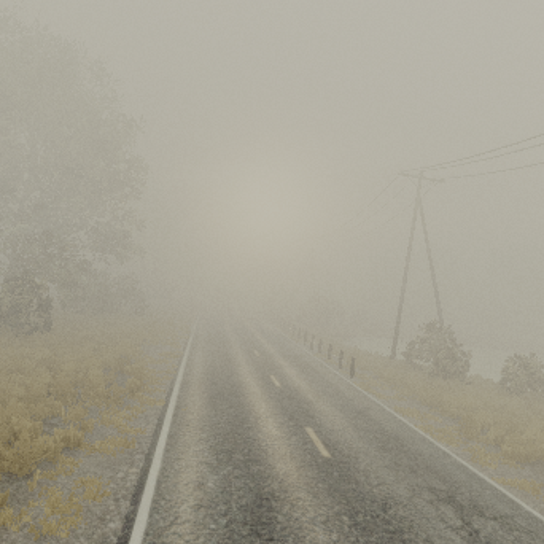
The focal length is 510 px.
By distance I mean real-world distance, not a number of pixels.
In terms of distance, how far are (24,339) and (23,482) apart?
14982 millimetres

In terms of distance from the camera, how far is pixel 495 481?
12032 mm

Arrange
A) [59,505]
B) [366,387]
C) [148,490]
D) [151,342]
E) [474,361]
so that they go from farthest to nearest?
[474,361]
[151,342]
[366,387]
[148,490]
[59,505]

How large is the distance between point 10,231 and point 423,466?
26.0m

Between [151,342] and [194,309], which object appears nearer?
[151,342]

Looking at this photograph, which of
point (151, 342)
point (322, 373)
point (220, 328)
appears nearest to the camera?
point (322, 373)

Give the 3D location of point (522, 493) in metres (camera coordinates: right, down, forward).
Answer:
(5.43, 4.83, 11.51)

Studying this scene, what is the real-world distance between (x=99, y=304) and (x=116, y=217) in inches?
273

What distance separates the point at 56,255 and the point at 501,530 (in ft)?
98.6

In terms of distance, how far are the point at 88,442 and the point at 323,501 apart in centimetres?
536

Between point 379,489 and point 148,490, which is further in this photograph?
point 379,489

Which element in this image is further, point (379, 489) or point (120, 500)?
point (379, 489)

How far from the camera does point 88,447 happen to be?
10.6m

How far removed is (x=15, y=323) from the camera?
24614mm

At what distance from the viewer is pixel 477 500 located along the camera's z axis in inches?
400

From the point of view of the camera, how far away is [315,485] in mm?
9598
